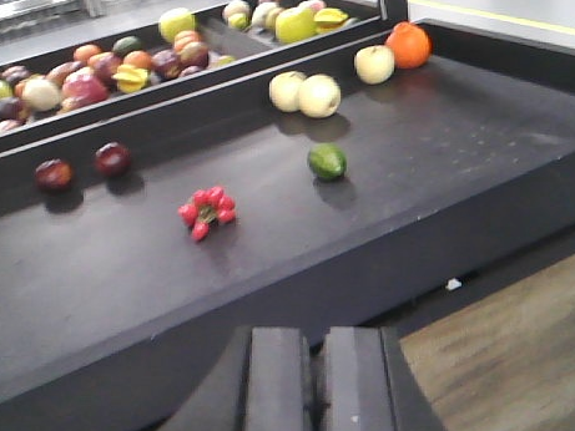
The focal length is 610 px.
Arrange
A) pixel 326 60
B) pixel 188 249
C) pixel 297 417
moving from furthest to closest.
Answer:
pixel 326 60 → pixel 188 249 → pixel 297 417

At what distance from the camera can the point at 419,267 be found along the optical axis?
71.8cm

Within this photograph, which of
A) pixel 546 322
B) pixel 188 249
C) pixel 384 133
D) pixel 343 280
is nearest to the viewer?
pixel 343 280

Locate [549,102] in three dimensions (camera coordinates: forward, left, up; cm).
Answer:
(103.0, -44.6, 19.2)

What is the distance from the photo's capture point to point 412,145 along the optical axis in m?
1.010

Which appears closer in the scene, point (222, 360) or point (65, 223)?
point (222, 360)

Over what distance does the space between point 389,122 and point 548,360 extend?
490 mm

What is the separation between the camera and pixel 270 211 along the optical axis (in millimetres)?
922

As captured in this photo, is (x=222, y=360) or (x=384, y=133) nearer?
(x=222, y=360)

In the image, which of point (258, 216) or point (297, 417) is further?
point (258, 216)

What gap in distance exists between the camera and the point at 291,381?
10.0cm

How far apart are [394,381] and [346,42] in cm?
145.6

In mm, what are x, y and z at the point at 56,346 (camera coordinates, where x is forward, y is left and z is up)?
(748, 273, -156)

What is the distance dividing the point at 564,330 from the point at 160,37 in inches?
60.25

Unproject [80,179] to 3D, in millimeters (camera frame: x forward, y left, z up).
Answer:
(1187, 391, 68)

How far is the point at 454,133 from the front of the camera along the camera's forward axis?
1012 millimetres

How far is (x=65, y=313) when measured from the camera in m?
0.807

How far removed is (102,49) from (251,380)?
6.598 feet

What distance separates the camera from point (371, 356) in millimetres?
106

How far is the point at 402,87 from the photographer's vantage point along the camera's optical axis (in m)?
1.258

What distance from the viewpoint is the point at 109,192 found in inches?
43.83

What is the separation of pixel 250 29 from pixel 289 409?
1.958 meters

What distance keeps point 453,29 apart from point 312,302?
2.803 feet
